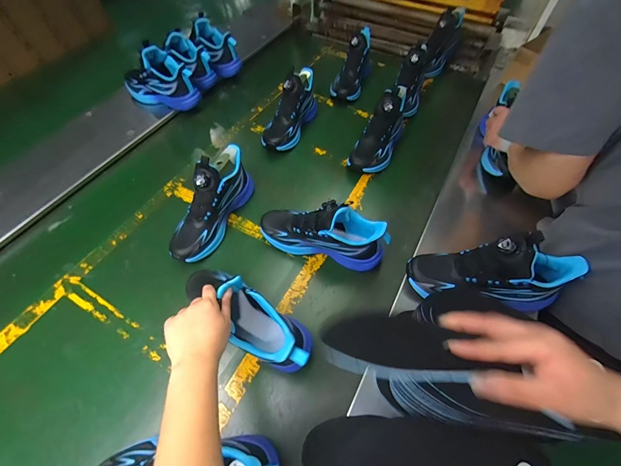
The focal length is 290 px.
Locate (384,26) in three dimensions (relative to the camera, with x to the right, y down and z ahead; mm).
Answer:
(333, -928, 1315)

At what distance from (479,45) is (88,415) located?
1699 mm

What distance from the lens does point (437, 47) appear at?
109.3 centimetres

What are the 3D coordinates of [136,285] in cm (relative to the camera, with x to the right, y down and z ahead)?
(-35.7, 10.8, 60.2)

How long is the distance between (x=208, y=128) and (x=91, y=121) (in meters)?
0.340

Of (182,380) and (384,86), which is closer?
(182,380)

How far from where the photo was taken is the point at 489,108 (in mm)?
831

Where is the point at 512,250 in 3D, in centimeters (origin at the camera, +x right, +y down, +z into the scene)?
(31.1, 2.7, 45.0)

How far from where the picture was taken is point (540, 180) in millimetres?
472

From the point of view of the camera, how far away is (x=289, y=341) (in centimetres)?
40.6

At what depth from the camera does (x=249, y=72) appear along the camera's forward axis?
1054 millimetres

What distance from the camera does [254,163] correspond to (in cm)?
79.6

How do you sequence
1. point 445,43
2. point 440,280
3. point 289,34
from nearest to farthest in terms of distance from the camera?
point 440,280 < point 445,43 < point 289,34

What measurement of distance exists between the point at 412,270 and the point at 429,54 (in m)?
0.995

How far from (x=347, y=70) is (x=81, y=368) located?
1.036 m

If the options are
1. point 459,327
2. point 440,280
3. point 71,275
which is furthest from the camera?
point 71,275

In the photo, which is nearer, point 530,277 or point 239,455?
point 239,455

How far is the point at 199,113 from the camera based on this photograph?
37.19 inches

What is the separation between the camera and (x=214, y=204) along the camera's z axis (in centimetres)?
61.0

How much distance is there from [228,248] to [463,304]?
1.578ft

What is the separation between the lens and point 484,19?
1283 millimetres

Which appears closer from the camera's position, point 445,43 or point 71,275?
point 71,275

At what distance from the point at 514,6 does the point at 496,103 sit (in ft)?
5.262
